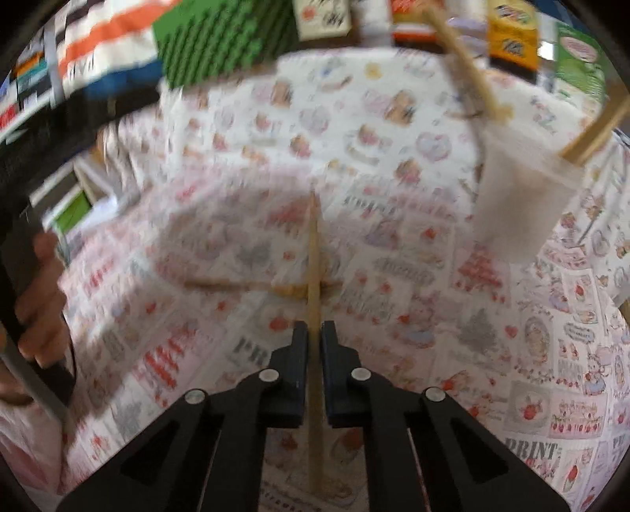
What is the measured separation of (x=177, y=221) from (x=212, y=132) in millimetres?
154

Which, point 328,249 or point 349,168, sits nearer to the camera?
point 328,249

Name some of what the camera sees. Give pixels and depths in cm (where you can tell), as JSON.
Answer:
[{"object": "wooden chopstick", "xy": [312, 252], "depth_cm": 17.2}, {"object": "frosted plastic cup", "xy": [516, 196]}]

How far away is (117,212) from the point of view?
29.0 cm

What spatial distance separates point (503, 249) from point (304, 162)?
0.243 m

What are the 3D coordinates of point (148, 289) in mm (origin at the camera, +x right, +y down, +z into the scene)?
(-146, 21, 178)

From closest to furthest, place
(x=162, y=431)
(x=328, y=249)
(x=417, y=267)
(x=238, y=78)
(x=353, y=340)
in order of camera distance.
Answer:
(x=162, y=431)
(x=353, y=340)
(x=417, y=267)
(x=328, y=249)
(x=238, y=78)

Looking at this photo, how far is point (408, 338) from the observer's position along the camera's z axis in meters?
0.130

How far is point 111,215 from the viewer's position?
0.289 meters

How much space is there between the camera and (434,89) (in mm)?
154

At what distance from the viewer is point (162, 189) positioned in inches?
12.63

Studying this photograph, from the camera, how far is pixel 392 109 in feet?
0.620

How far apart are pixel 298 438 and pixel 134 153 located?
58.9cm

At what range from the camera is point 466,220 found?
19.3 cm

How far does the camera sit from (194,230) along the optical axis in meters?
0.226

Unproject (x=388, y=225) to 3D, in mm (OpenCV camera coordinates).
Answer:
(64, -34, 198)

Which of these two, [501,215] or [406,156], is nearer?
[501,215]

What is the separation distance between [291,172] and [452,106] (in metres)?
0.200
